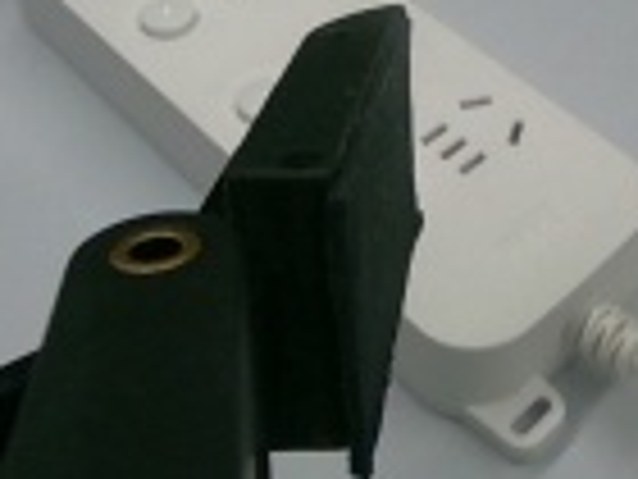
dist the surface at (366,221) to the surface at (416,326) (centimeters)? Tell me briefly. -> Around 12.0 cm, point to point.
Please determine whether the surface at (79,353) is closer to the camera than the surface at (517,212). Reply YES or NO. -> YES
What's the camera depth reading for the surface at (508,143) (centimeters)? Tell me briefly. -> It's 23.0 cm away.
